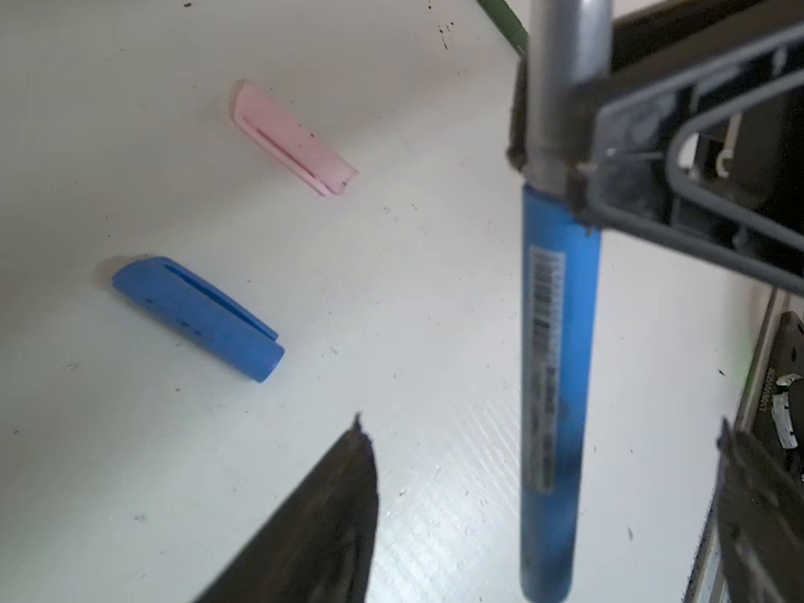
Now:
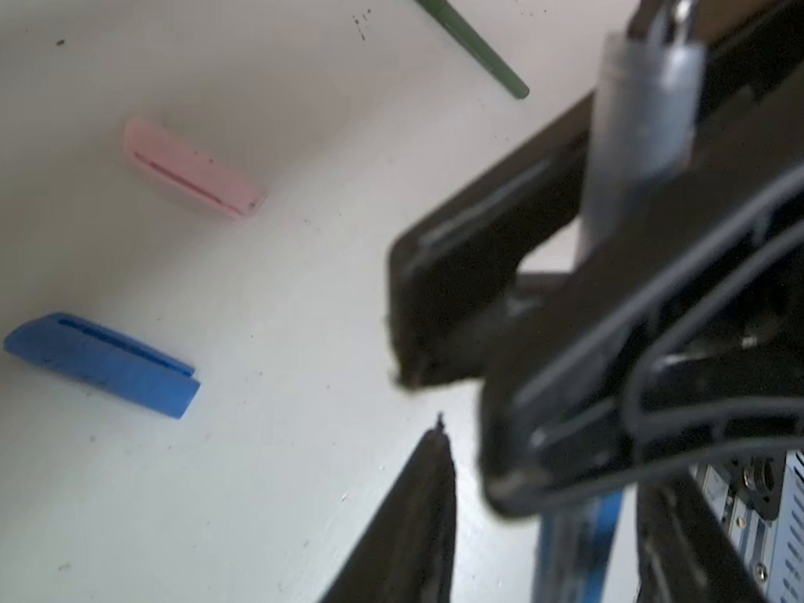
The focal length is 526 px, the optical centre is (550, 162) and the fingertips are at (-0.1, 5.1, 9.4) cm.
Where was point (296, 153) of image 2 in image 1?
[380, 144]
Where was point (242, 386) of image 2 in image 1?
[318, 361]
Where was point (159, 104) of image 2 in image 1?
[266, 76]
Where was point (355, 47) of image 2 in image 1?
[438, 54]
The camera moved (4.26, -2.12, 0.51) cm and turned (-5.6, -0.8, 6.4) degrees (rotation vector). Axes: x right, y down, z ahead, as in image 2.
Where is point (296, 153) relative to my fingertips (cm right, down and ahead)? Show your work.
Match in image 1: (380, 144)
Lens distortion: small
With the camera's turn undone = (380, 144) rotated by (5.6, 0.8, -6.4) degrees = (383, 111)
Parallax in x = 383 - 296 = 87 px
Pixels from centre = 383 - 550 = -167 px
Depth = (focal length * move right - pixels from centre * move ahead) / parallax = (526 * 4.26 - (-167) * 0.51) / 87 = (2240.76 - (-85.17)) / 87 = 2325.93 / 87 = 26.7 cm
Right of the camera = (x - centre x) * depth / focal length = (296 - 550) * 26.7 / 526 = -12.9 cm
Down from the camera = (y - centre y) * depth / focal length = (153 - 162) * 26.7 / 526 = -0.5 cm
Offset = (right, down, depth) - fingertips = (-12.9, -0.5, 26.7) - (-0.1, 5.1, 9.4) = (-12.8, -5.6, 17.3) cm
Between the fingers? no
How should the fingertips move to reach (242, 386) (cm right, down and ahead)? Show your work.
Match in image 1: (318, 361)
Lens distortion: small
With the camera's turn undone = (318, 361) rotated by (5.6, 0.8, -6.4) degrees = (354, 326)
Parallax in x = 354 - 242 = 112 px
Pixels from centre = 354 - 550 = -196 px
Depth = (focal length * move right - pixels from centre * move ahead) / parallax = (526 * 4.26 - (-196) * 0.51) / 112 = (2240.76 - (-99.96)) / 112 = 2340.72 / 112 = 20.9 cm
Right of the camera ≈ -12.3 cm
Down from the camera ≈ 8.4 cm
Offset = (right, down, depth) - fingertips = (-12.3, 8.4, 20.9) - (-0.1, 5.1, 9.4) = (-12.2, 3.3, 11.5) cm
Between the fingers? no
